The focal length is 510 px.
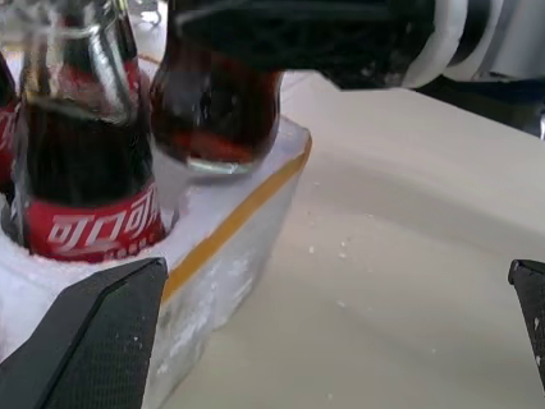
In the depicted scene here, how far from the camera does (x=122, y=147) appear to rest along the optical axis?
0.173 metres

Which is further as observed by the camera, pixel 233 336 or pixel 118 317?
pixel 233 336

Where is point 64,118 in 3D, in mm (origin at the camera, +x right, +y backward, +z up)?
(-65, -161, 27)

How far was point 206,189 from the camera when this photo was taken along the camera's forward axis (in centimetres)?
22.4

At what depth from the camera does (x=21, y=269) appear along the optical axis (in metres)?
0.172

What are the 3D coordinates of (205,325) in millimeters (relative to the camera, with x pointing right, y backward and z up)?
(-33, -245, -59)

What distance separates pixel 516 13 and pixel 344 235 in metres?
0.190

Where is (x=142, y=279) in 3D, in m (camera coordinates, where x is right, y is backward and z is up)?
(-0.023, -0.091, -0.014)

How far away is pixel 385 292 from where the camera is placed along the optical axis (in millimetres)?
327

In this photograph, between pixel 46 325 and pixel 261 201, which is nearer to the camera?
pixel 46 325

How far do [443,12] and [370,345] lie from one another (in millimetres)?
183

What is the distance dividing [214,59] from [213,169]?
50mm

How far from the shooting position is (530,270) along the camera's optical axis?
9.4 cm

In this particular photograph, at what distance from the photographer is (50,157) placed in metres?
0.166

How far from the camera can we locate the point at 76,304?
0.074 m

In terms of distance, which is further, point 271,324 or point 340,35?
point 271,324

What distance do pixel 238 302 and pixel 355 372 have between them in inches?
2.97

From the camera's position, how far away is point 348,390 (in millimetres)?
260

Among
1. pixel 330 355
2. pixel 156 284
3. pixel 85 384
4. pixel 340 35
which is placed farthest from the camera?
pixel 330 355

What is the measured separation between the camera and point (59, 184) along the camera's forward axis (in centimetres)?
16.8

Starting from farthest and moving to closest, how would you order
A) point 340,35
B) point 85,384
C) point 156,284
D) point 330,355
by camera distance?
point 330,355
point 340,35
point 156,284
point 85,384

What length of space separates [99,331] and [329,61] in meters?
0.146

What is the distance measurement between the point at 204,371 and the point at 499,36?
0.708ft
